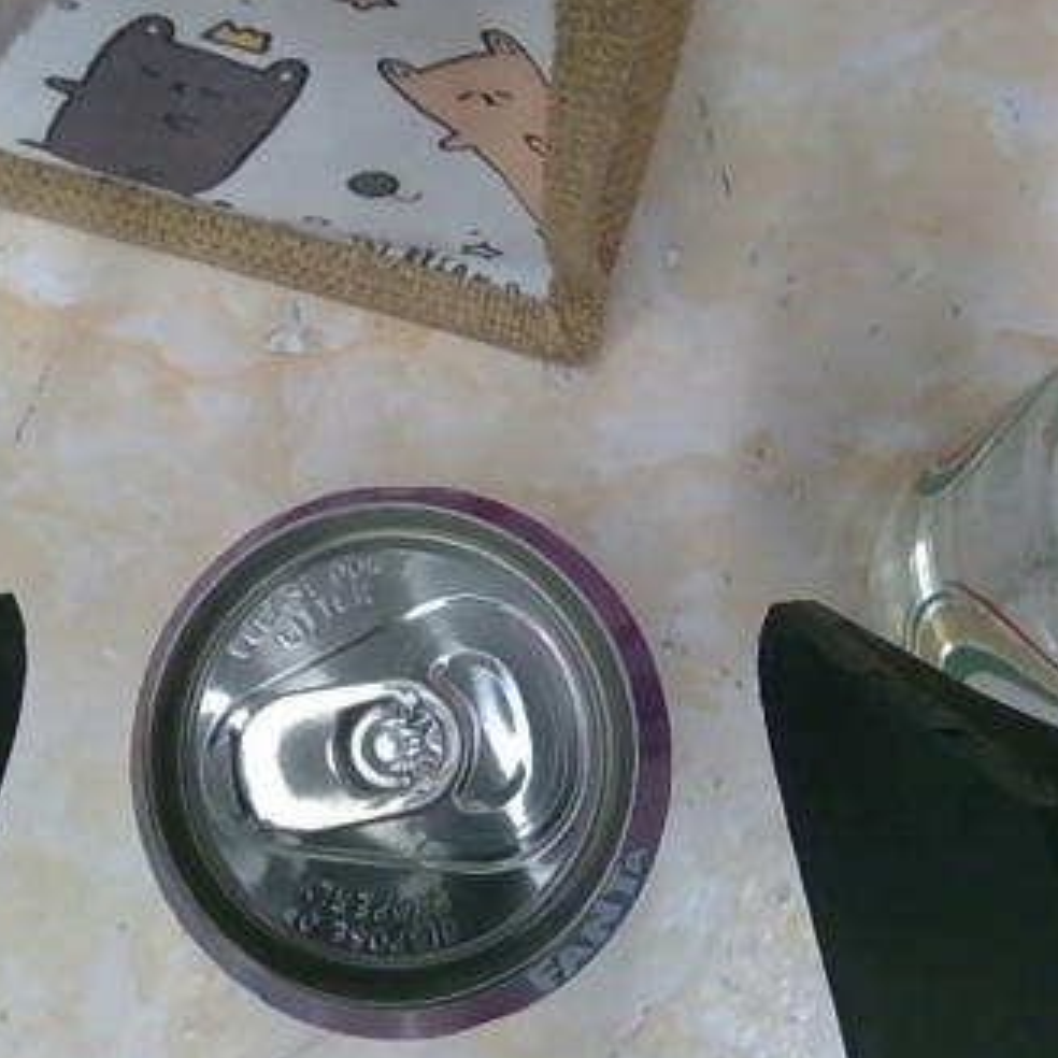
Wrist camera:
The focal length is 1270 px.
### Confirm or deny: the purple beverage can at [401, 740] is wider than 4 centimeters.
yep

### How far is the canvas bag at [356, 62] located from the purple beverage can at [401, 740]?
roughly 10 centimeters

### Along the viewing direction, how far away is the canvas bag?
roughly 19 centimeters

